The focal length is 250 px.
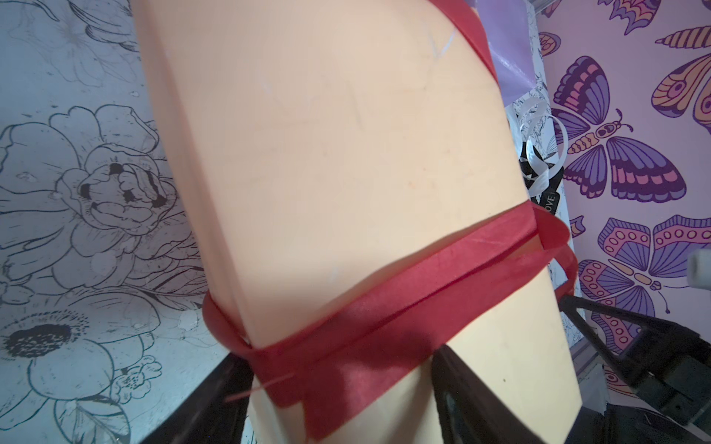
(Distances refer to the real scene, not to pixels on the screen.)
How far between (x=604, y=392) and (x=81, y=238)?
0.84 m

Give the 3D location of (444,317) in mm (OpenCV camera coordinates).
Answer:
(38, 35, 94)

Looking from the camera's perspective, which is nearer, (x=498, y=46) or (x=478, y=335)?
(x=478, y=335)

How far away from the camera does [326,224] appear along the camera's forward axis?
7.7 cm

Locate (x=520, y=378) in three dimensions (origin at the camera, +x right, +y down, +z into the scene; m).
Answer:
(0.086, 0.073, 0.120)

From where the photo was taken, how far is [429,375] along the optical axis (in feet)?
0.28

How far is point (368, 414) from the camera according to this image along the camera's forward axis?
7.5 centimetres

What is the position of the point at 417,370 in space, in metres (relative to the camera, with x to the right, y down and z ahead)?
(0.025, 0.049, 0.084)

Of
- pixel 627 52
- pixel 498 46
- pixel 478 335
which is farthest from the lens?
pixel 627 52

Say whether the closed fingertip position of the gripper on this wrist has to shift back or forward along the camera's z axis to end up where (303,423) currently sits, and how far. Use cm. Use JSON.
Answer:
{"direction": "back", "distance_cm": 2.7}

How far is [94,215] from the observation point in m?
0.15

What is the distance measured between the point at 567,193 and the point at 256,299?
763mm

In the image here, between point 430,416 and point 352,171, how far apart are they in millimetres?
84

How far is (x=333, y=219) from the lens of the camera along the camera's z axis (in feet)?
0.26

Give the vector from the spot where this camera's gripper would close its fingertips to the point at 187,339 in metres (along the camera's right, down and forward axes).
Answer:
(-0.102, 0.024, 0.067)

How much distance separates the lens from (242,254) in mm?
66

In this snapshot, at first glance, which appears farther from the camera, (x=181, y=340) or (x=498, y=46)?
(x=498, y=46)

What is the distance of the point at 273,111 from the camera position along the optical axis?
73 millimetres

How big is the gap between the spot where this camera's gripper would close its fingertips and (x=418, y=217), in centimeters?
5.8

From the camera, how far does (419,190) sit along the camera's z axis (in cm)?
9.8

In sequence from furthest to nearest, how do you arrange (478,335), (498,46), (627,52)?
(627,52), (498,46), (478,335)

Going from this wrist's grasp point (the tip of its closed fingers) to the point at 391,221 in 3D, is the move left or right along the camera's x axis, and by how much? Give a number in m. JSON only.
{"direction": "right", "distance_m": 0.017}

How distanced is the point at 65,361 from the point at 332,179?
0.18m

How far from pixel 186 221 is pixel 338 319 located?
14.5 centimetres

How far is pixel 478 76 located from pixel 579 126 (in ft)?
2.14

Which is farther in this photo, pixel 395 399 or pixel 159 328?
pixel 159 328

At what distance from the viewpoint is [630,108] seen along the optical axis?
1.647ft
